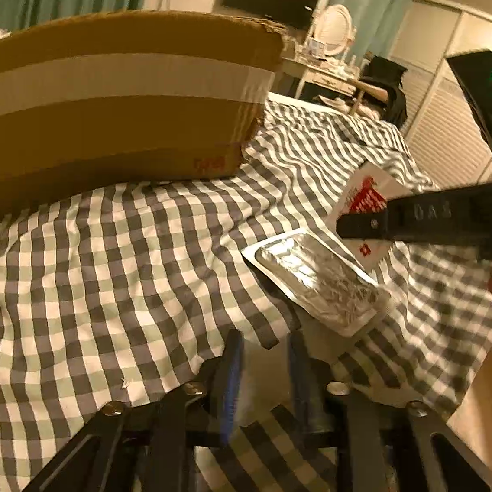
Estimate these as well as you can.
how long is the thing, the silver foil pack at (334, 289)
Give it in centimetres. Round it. Maybe 10 centimeters.
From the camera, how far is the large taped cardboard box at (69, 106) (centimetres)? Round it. Around 11 centimeters.
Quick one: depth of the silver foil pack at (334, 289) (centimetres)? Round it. Maybe 18 centimeters.
